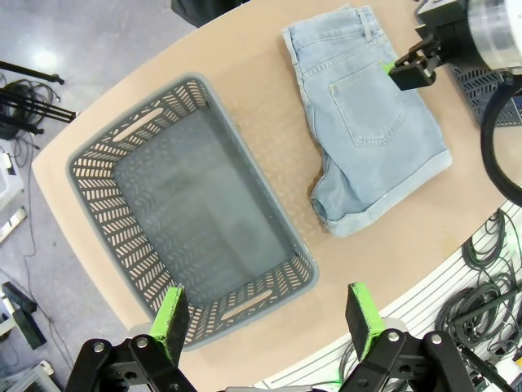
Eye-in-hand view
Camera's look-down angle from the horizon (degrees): 86°
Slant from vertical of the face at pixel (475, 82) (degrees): 3°
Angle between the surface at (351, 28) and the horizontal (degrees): 31°
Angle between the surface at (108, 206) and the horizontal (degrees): 88°
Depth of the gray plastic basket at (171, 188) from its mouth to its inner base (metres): 0.12 metres
